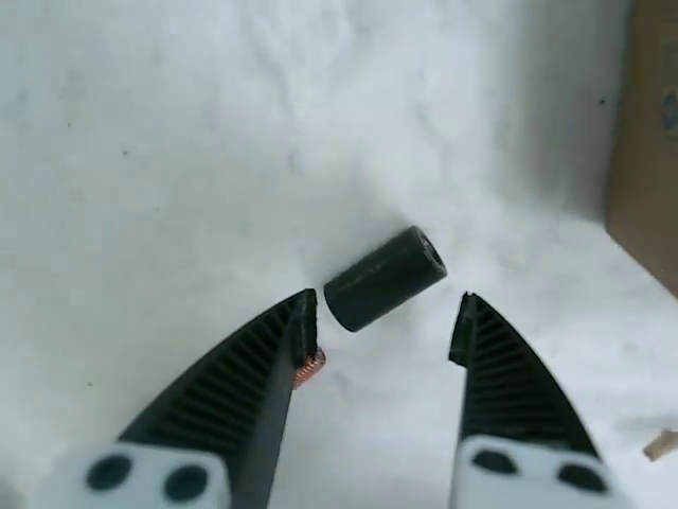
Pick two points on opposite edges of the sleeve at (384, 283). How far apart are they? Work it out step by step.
True span ≈ 1.8 cm
Edge pixels: (367, 254), (399, 306)
Apparent span = sqrt((399 - 367)^2 + (306 - 254)^2) = 61 px
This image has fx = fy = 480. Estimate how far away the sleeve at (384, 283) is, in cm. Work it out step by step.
Depth = focal length * true span / apparent span = 480 * 1.8 / 61 = 14.2 cm
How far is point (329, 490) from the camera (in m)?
0.182
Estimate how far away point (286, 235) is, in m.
0.146
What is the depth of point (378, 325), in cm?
15.5
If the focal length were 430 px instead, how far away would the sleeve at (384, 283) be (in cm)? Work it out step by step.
Depth = focal length * true span / apparent span = 430 * 1.8 / 61 = 12.7 cm
